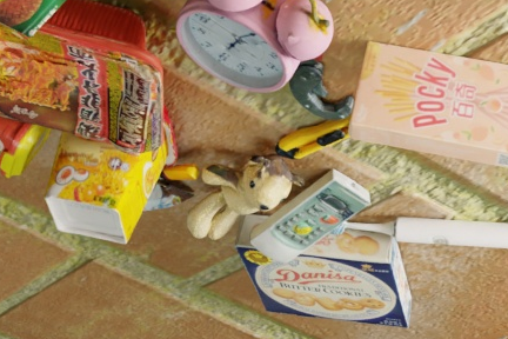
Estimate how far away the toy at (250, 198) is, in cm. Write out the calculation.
Edge pixels: (186, 224), (288, 166)
Actual size ≈ 12.4 cm
Size in the image = √((288 − 186)² + (224 − 166)²) = 117 px
Focal length ≈ 1080 px
Depth = focal length × actual size / size in the image = 1080 × 12.4 / 117 = 114.5 cm
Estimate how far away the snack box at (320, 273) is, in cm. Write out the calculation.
Edge pixels: (239, 256), (408, 281)
Actual size ≈ 19.9 cm
Size in the image = √((408 − 239)² + (281 − 256)²) = 171 px
Depth = focal length × actual size / size in the image = 1080 × 19.9 / 171 = 125.7 cm
